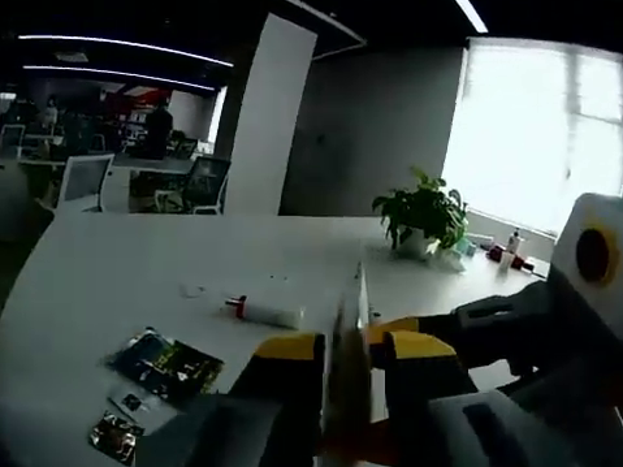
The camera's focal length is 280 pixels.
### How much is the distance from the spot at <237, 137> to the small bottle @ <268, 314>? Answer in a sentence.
The 3D distance between the spot at <237, 137> and the small bottle @ <268, 314> comes to 8.5 feet.

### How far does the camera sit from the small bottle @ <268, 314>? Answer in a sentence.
From the look of it, the small bottle @ <268, 314> is 1.7 feet from the camera.

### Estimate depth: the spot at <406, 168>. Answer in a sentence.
The range from the camera to the spot at <406, 168> is 8.8 feet.

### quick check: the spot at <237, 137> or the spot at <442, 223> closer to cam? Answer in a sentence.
Of the spot at <237, 137> and the spot at <442, 223>, nearest the camera position is the spot at <442, 223>.

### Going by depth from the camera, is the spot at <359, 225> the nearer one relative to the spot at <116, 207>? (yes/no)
Yes.

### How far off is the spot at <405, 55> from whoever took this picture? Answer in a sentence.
The camera sees the spot at <405, 55> at a depth of 8.4 feet.

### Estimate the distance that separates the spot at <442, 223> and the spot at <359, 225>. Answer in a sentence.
Taking depth into account, the spot at <442, 223> and the spot at <359, 225> are 1.8 feet apart.

